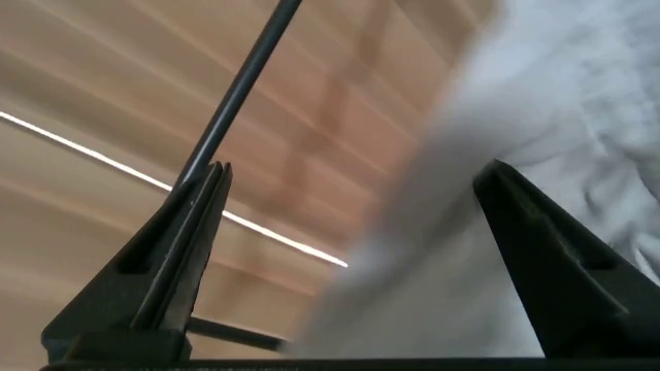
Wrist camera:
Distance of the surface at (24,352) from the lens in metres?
approx. 0.552 metres

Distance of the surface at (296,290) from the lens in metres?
approx. 0.840 metres

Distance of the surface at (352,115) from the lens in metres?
approx. 0.769 metres

